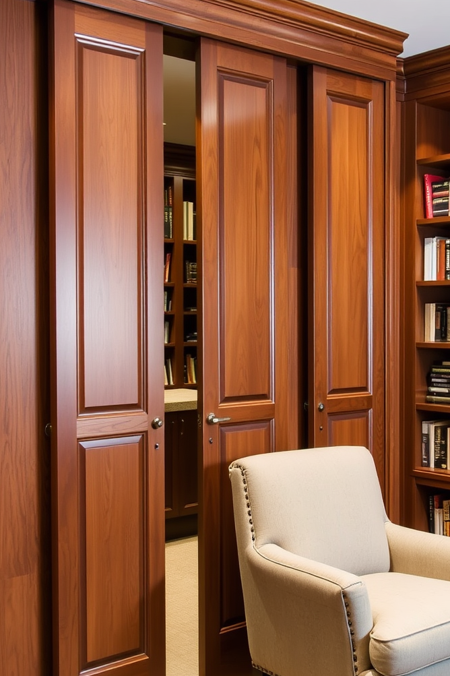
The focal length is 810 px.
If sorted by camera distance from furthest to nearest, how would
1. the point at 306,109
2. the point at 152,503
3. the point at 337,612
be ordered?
the point at 306,109, the point at 152,503, the point at 337,612

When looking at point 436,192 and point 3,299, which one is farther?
point 436,192

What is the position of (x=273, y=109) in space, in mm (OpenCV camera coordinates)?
(193, -911, 3264)

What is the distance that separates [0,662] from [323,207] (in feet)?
6.91

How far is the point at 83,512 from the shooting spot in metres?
2.71

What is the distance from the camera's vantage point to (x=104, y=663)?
2.76 m

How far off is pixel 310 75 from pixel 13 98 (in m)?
1.29

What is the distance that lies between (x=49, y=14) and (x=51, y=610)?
6.46 feet

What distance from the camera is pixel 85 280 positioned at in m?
2.73

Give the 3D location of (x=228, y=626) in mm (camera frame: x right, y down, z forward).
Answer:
(12, 1129, 3112)

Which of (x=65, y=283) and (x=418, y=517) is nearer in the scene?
(x=65, y=283)

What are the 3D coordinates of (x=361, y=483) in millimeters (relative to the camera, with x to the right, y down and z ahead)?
(536, 572, 3137)

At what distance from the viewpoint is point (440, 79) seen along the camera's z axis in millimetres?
3731

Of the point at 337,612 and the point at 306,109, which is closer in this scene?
the point at 337,612

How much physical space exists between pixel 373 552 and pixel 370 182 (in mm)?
1592

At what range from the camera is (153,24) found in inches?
114

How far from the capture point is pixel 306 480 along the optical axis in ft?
9.78

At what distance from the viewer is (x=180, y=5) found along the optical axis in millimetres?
2909

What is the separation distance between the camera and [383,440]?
362 centimetres

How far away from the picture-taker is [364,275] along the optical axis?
11.6 ft

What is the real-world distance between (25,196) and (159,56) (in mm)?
723

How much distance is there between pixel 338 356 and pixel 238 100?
3.67 ft

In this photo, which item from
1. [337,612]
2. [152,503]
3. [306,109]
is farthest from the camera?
[306,109]
